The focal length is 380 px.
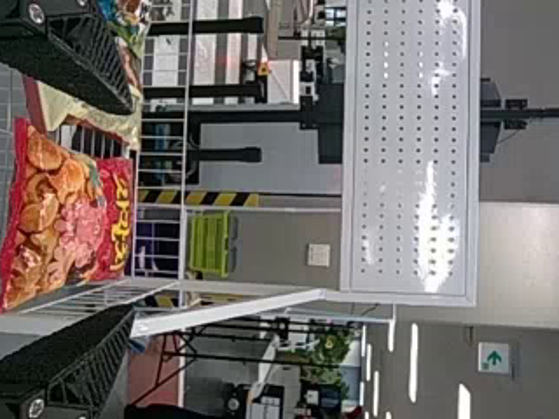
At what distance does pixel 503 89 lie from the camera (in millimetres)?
3192

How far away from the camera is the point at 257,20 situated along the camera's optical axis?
1.779 m

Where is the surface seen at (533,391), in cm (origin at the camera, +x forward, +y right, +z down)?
(256.3, 174.4, 125.3)

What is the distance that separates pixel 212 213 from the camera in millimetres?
2116

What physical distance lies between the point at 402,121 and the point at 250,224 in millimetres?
1798

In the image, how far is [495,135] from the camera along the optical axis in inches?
57.74

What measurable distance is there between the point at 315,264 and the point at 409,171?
1.720 m

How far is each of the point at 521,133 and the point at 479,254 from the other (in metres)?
1.414

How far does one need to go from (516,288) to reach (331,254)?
1.029 meters

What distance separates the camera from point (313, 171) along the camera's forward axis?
225.5cm

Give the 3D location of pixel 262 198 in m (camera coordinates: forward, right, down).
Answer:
(2.309, -0.100, -0.069)

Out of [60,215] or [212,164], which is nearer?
[60,215]

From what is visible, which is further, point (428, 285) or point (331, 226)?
point (331, 226)

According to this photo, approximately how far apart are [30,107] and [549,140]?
3.039 m

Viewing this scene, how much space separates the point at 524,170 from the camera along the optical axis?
2824mm

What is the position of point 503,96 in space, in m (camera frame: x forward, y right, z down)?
(3.185, 1.914, -0.961)

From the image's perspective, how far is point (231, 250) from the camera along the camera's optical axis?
2.052m

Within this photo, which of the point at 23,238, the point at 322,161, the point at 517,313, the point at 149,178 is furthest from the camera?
the point at 149,178

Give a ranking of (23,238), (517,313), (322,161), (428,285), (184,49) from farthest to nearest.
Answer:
(184,49)
(517,313)
(322,161)
(428,285)
(23,238)

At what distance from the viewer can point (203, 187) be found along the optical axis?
92.69 inches

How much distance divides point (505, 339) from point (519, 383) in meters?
0.307

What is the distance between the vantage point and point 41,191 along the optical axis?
0.358 m

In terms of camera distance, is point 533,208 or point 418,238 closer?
point 418,238
